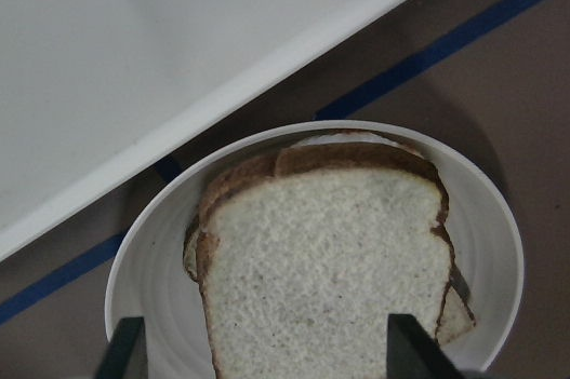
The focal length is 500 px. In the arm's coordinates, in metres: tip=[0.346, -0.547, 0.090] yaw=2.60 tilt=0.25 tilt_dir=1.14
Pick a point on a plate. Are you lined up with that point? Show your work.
Plate: pixel (149, 284)
Going straight down, the gripper lands at: (254, 264)
Offset right in the image: about -0.048 m
Offset up in the image: about -0.031 m
Image right, in the arm's axes = (cos(yaw), sin(yaw)) = (cos(2.60), sin(2.60)) = (-0.857, 0.516)
Image up, in the arm's axes = (-sin(yaw), cos(yaw)) = (-0.516, -0.857)
Move = offset right * image right + offset up * image up = -0.048 * (-0.857, 0.516) + (-0.031) * (-0.516, -0.857) = (0.057, 0.002) m
New position = tip + move = (0.346, -0.547) + (0.057, 0.002) = (0.403, -0.545) m
Distance to move = sqrt(0.057^2 + 0.002^2) = 0.057 m
Lined up (within 0.02 m)? 0.057 >= 0.02, so no
